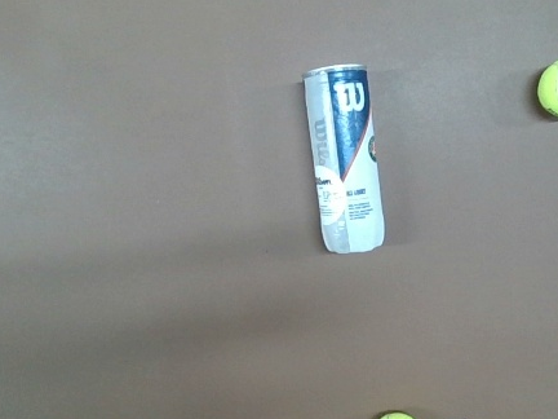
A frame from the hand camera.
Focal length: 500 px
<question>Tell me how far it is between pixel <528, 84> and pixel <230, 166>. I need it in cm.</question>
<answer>38.0 cm.</answer>
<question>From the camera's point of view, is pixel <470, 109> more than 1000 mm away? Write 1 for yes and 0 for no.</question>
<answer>0</answer>
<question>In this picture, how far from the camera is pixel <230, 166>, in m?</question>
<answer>0.649 m.</answer>
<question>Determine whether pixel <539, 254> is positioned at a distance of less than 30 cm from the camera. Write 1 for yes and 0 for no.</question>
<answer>0</answer>
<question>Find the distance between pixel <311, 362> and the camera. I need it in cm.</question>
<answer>66.5 cm.</answer>
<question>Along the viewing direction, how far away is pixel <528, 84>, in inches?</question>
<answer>23.1 in.</answer>
